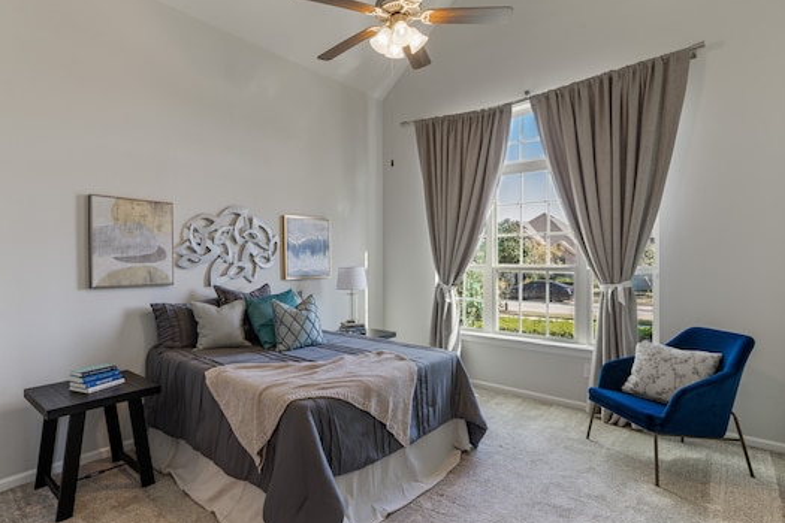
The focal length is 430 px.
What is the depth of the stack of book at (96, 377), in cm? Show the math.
Opposite edges: (68, 385), (122, 372)
Physical size ≈ 31.3 cm
Size in the image = sqrt((122 - 68)^2 + (385 - 372)^2) = 56 px
Distance from the camera = focal length * physical size / size in the image = 430 * 31.3 / 56 = 240.3 cm
